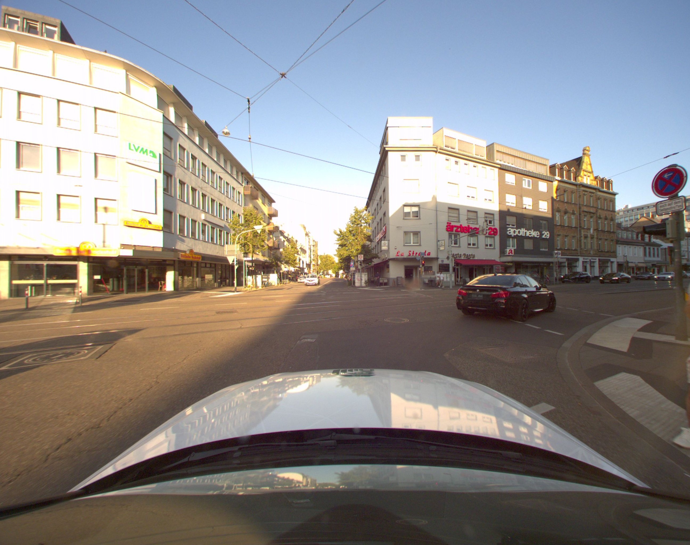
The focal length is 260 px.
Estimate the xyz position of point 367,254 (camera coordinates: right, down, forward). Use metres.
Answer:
(2.29, -2.03, 33.03)

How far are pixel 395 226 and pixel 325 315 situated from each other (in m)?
23.0

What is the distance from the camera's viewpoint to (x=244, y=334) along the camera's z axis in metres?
6.31

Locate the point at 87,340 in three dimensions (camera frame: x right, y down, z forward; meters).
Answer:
(-6.00, 1.56, 5.92)

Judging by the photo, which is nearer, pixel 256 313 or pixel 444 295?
pixel 256 313

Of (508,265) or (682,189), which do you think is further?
(508,265)

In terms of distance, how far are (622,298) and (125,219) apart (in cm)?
3176

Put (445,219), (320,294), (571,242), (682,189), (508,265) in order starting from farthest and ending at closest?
(571,242) → (508,265) → (445,219) → (320,294) → (682,189)

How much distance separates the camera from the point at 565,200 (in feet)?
138

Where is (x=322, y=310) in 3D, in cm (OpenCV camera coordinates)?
(-110, 157, 1041)

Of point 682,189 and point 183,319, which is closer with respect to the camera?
point 682,189

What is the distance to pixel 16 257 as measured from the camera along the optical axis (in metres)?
16.2

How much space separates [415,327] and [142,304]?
1564 centimetres

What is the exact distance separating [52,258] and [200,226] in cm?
1057

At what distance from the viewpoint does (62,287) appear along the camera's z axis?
19.9m

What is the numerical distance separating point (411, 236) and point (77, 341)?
2856 cm

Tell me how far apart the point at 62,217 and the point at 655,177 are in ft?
92.3

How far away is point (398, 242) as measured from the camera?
30164 millimetres

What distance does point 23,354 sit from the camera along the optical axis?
4.91 meters

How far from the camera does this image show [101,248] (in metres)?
17.6

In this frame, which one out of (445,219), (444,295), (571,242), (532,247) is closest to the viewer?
(444,295)

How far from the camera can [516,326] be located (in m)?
7.20

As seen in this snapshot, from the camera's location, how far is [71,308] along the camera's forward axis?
13187 mm
